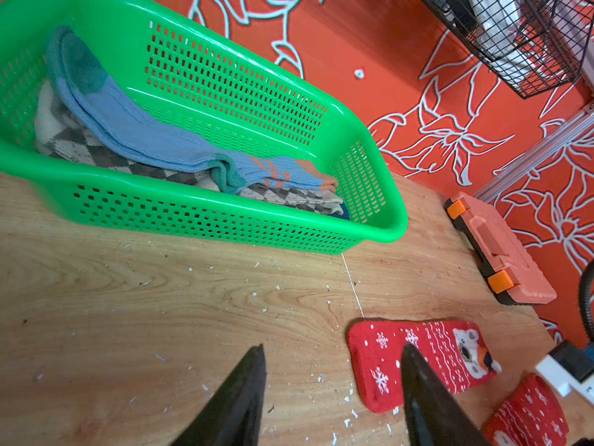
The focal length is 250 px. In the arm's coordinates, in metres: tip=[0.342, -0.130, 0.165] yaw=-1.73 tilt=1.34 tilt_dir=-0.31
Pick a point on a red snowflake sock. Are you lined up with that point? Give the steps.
Red snowflake sock: at (450, 346)
Spot straight below the gripper: (225, 428)
Offset right in the picture: about 0.280 m
Offset up in the picture: about 0.106 m
Picture right, in the arm's axes = (cos(yaw), sin(yaw)) = (cos(-1.73), sin(-1.73)) = (-0.159, -0.987)
Picture up, in the arm's axes = (-sin(yaw), cos(yaw)) = (0.987, -0.159)
Move = offset right * picture right + offset up * picture up = 0.280 * (-0.159, -0.987) + 0.106 * (0.987, -0.159) = (0.060, -0.293) m
Target = tip + move = (0.342, -0.130) + (0.060, -0.293) = (0.402, -0.423) m
Distance to move = sqrt(0.060^2 + (-0.293)^2) = 0.299 m
Lined up (within 0.02 m)? 0.299 >= 0.02, so no
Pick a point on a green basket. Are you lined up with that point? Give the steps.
Green basket: at (227, 95)
Spot straight below the gripper: (225, 428)
Offset right in the picture: about -0.113 m
Offset up in the picture: about 0.332 m
Picture right, in the arm's axes = (cos(yaw), sin(yaw)) = (cos(-1.73), sin(-1.73)) = (-0.159, -0.987)
Picture up, in the arm's axes = (-sin(yaw), cos(yaw)) = (0.987, -0.159)
Move = offset right * picture right + offset up * picture up = -0.113 * (-0.159, -0.987) + 0.332 * (0.987, -0.159) = (0.346, 0.059) m
Target = tip + move = (0.342, -0.130) + (0.346, 0.059) = (0.688, -0.071) m
Distance to move = sqrt(0.346^2 + 0.059^2) = 0.351 m
Lined up (within 0.02 m)? 0.351 >= 0.02, so no
